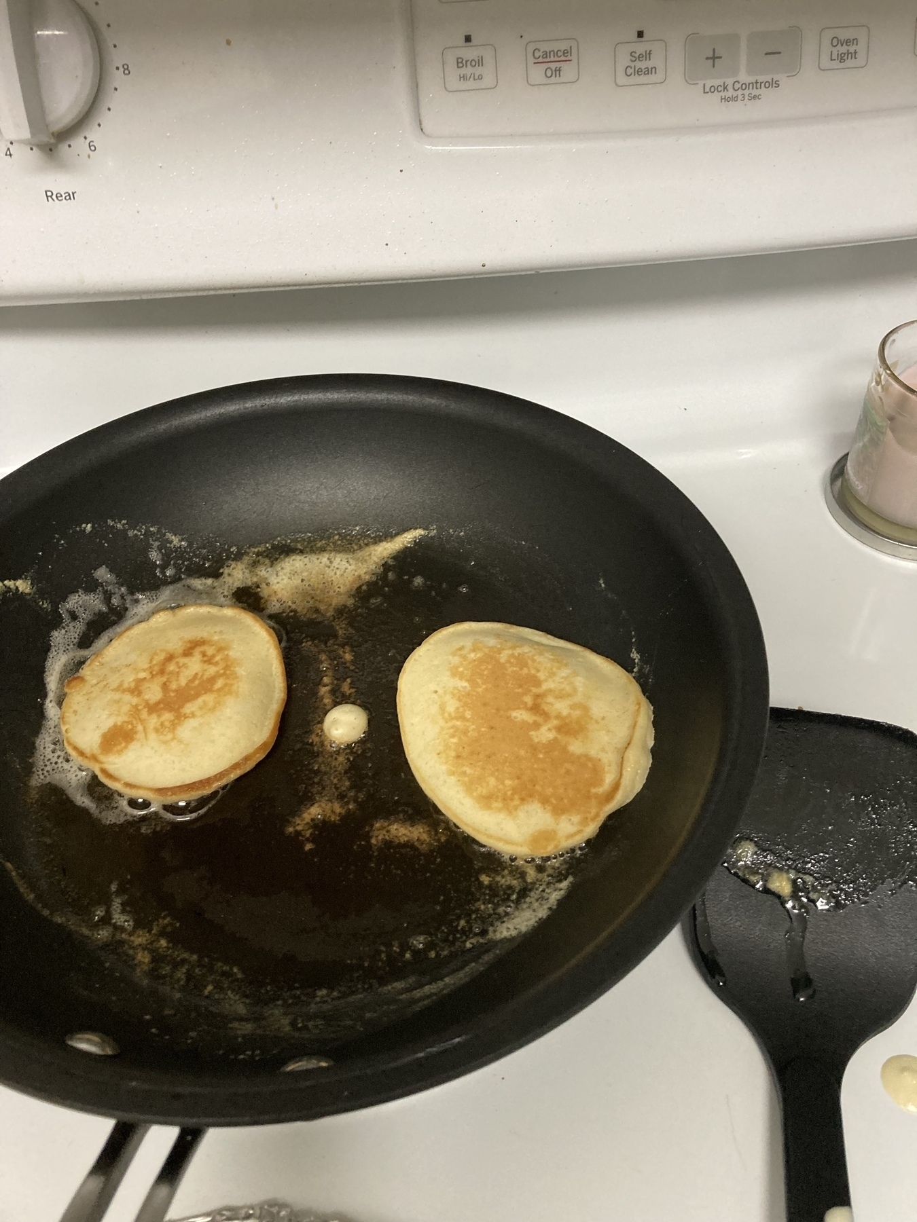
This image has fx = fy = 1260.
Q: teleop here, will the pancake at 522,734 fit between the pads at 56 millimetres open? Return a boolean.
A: False
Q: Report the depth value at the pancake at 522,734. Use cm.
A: ~45.6 centimetres.
